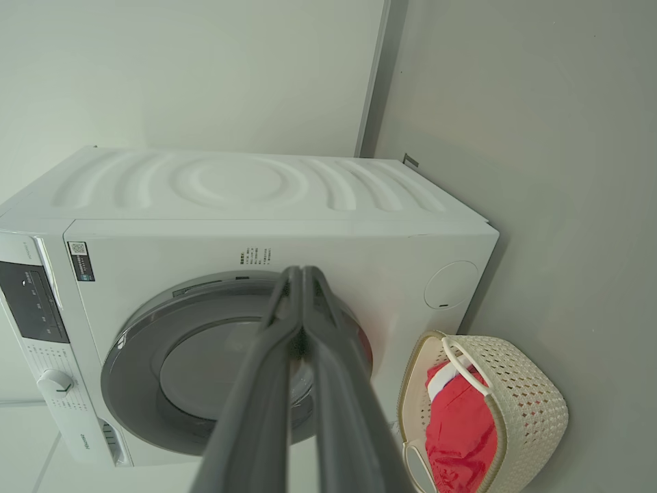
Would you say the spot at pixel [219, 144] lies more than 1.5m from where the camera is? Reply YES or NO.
NO

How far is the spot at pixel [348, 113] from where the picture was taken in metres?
0.977m

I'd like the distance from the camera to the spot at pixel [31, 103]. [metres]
0.758m

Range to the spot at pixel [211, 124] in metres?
0.914m

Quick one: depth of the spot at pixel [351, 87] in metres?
0.945m

